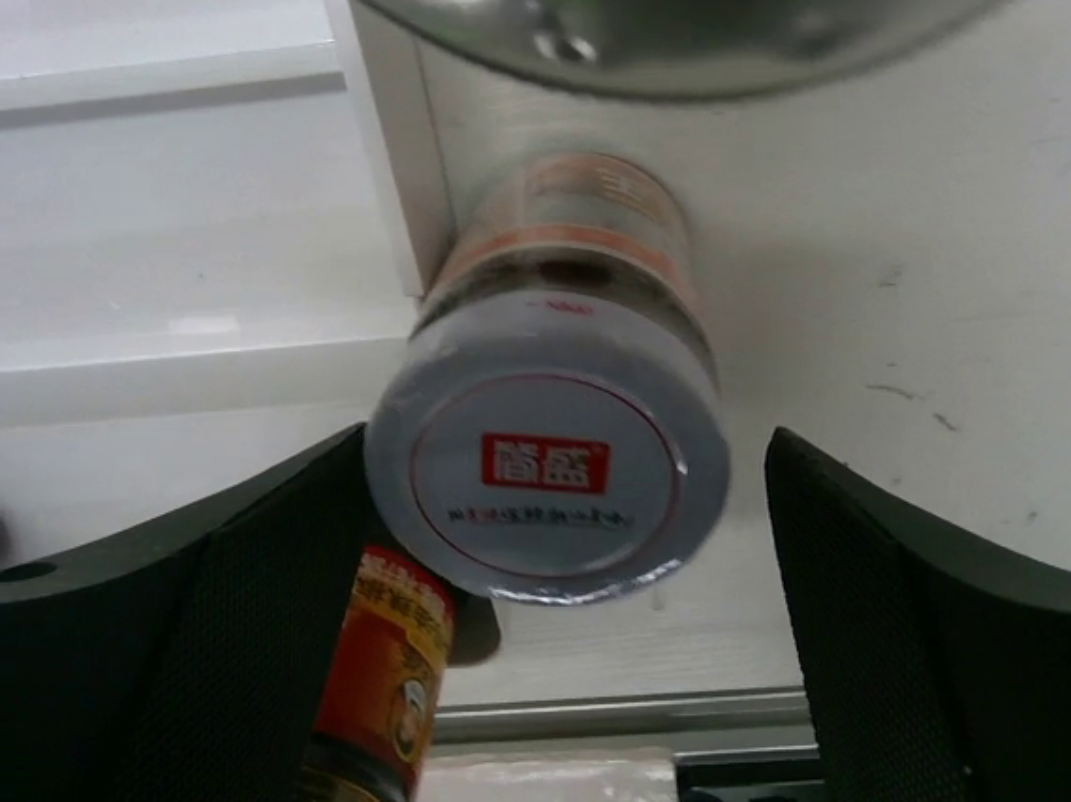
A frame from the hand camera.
Guess how far the labelled silver lid at [549, 459] is from the lens. (Unit: centimetres)
Answer: 12.0
Looking at the picture, what's the actual width of the labelled silver lid at [549, 459] (centimetres)?
Answer: 5.9
